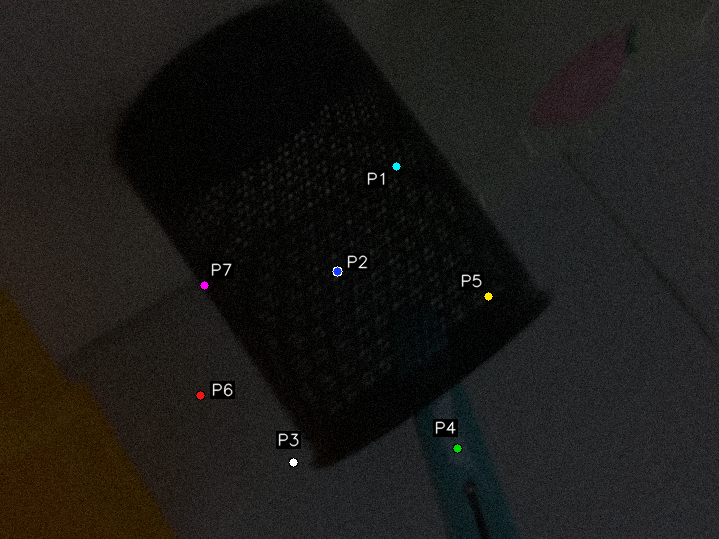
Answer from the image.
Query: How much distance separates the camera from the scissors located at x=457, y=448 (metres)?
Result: 0.172 meters
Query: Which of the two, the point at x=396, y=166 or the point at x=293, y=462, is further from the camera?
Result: the point at x=293, y=462
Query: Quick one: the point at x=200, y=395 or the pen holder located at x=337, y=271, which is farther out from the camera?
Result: the point at x=200, y=395
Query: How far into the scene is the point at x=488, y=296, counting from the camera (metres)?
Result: 0.162 meters
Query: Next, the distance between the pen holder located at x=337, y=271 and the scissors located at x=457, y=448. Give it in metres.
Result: 0.055 meters
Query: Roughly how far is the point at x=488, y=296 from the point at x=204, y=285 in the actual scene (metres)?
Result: 0.077 meters
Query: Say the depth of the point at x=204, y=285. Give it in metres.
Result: 0.185 meters
